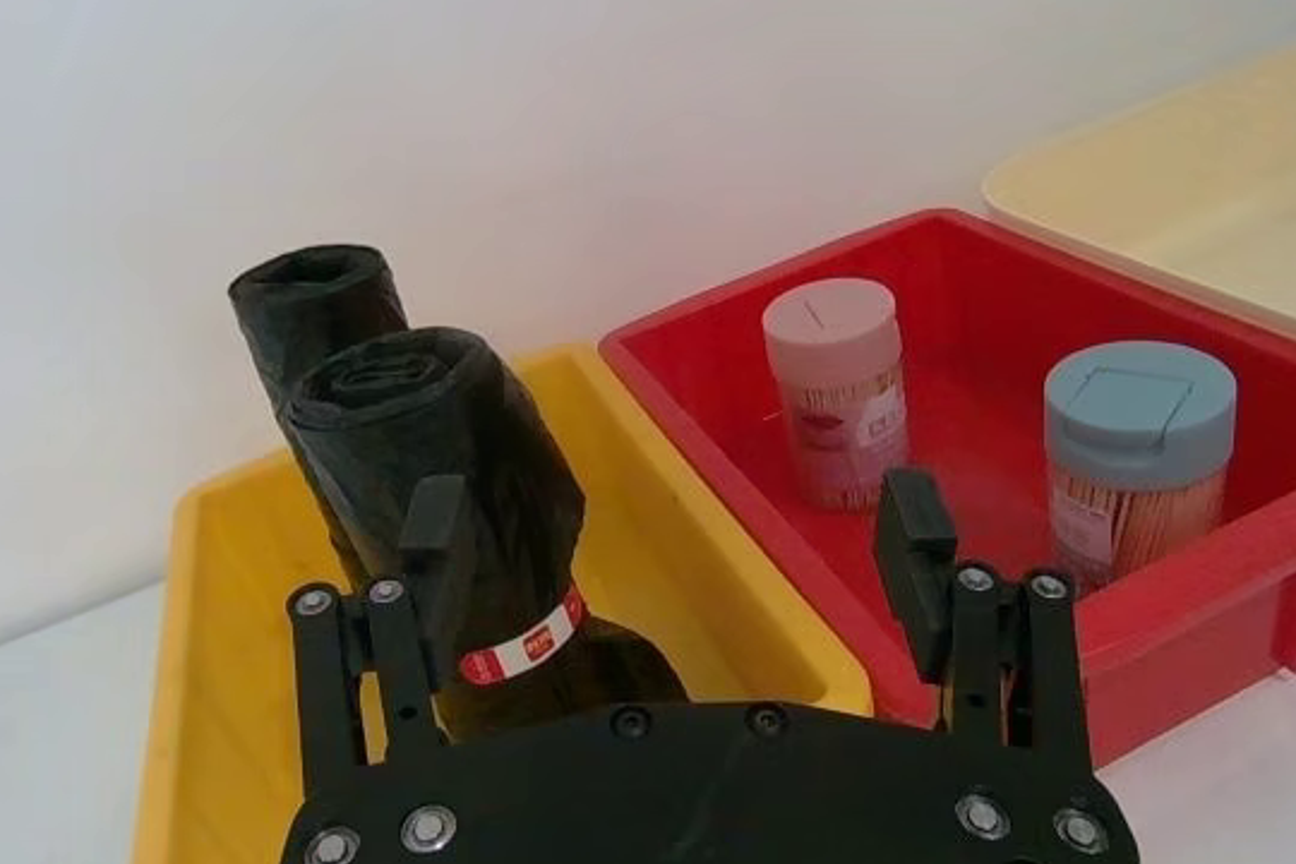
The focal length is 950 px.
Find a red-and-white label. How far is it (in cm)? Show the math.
Location: (522, 654)
Edge pixels: (469, 680), (587, 606)
Size in the image = sqrt((587 - 469)^2 + (680 - 606)^2) = 139 px
Physical size: about 3.5 cm
Distance = focal length * physical size / size in the image = 950 * 3.5 / 139 = 23.9 cm
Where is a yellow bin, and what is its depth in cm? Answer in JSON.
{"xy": [769, 649], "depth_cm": 27.1}
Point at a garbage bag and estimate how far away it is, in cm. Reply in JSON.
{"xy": [399, 409], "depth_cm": 19.4}
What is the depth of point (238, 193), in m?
0.392
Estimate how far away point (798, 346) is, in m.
0.364
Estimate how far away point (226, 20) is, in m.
0.359
